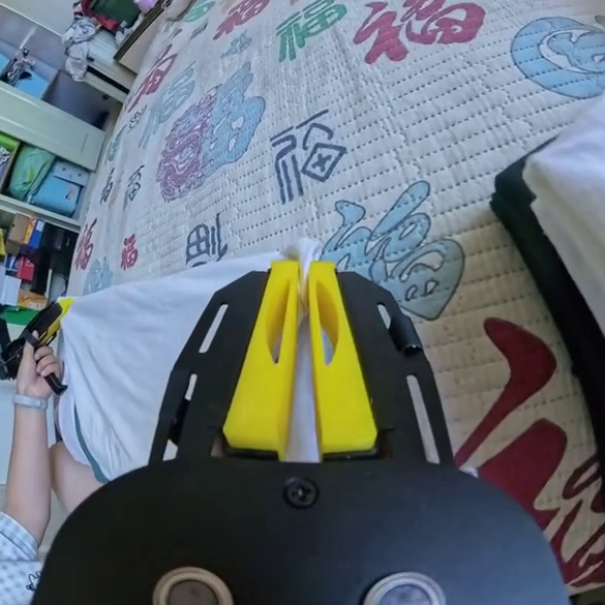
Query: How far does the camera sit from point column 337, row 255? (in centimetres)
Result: 17.0 cm
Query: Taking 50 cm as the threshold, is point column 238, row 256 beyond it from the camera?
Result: no
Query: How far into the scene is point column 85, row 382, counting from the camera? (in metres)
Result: 0.365 m
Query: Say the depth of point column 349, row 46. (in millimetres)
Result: 182 mm
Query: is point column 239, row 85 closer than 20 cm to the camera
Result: no
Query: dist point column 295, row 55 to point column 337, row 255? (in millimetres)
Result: 218 mm
